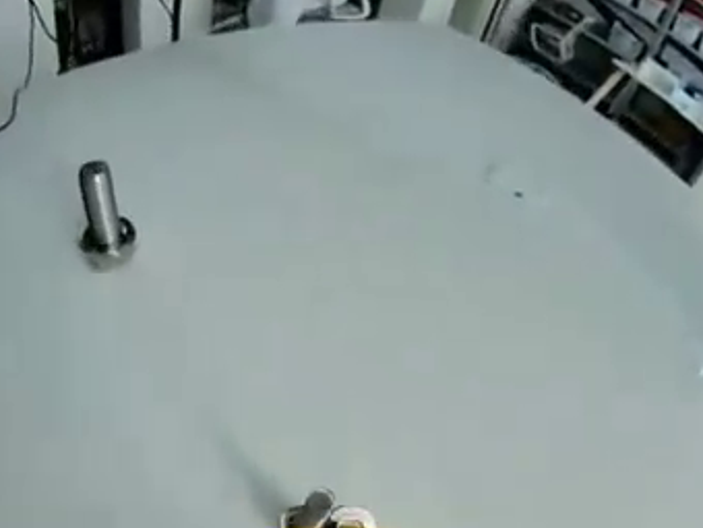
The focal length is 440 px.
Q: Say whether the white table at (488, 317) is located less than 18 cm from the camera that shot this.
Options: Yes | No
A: No
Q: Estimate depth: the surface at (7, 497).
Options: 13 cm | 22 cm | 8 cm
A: 13 cm
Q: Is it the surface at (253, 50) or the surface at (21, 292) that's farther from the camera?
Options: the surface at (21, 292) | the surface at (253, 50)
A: the surface at (253, 50)
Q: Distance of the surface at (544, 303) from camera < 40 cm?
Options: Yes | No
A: Yes
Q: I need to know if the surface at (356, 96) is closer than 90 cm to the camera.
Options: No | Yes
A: Yes
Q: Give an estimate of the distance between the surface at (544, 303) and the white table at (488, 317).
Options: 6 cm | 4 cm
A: 6 cm
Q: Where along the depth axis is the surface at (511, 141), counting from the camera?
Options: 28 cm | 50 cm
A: 50 cm
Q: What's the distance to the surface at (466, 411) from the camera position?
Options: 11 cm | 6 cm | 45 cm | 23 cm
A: 23 cm
